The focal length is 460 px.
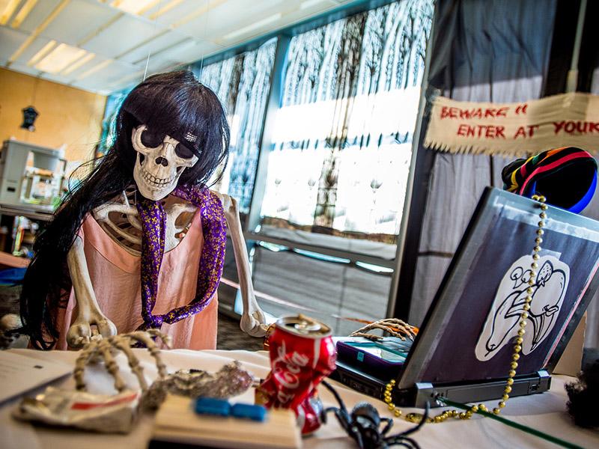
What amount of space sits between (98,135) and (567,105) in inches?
79.0

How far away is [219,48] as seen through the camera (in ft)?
11.4

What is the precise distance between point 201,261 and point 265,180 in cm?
309

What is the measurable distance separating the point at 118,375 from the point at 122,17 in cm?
471

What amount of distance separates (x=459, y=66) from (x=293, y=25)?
188 centimetres

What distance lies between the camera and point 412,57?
122 inches

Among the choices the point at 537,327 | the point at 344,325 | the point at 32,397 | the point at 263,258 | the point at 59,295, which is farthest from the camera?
the point at 263,258

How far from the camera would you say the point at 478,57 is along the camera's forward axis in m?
2.58

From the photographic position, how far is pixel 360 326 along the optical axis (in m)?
3.30

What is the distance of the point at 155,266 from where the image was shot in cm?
115

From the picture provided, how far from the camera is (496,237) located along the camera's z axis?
644 millimetres

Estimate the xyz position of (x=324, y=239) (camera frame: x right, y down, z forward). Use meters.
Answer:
(0.20, 0.12, 3.62)

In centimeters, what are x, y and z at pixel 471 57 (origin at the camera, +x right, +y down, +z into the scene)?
(97, -94, 260)

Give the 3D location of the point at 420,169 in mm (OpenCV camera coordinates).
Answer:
(746, -340, 2846)

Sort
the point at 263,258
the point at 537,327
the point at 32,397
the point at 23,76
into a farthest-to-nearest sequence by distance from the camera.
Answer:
the point at 23,76 > the point at 263,258 > the point at 537,327 > the point at 32,397

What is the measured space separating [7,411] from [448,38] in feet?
9.27

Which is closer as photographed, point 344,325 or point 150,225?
point 150,225

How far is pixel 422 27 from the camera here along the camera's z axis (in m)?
3.06

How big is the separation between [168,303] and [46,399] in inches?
29.3

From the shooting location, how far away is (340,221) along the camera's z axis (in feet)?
11.5

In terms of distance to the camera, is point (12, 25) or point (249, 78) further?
point (12, 25)

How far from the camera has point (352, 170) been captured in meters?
3.44

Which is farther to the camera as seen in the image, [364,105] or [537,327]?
[364,105]
